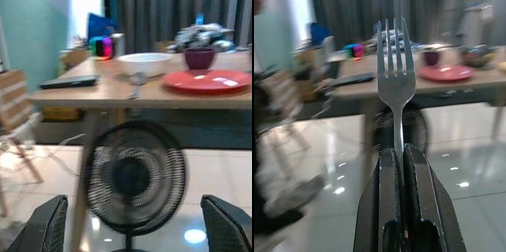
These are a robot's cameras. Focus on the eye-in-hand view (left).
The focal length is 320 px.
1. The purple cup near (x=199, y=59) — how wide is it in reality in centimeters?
7.5
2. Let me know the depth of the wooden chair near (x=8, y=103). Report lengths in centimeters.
136.5
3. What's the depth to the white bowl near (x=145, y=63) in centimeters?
83.4
